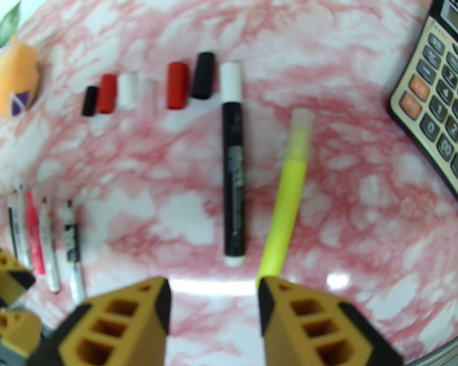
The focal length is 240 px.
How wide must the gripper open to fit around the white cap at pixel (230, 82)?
15 mm.
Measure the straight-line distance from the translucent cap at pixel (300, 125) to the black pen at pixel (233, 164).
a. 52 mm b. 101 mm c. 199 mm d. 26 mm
a.
